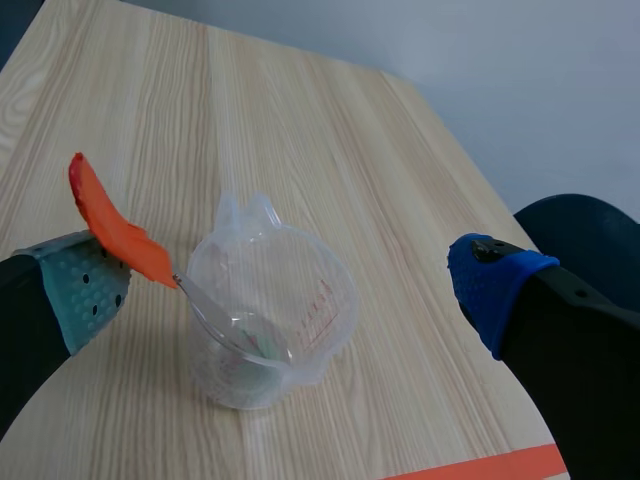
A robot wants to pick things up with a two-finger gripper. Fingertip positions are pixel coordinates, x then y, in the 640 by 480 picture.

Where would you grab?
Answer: [[179, 251], [255, 285]]

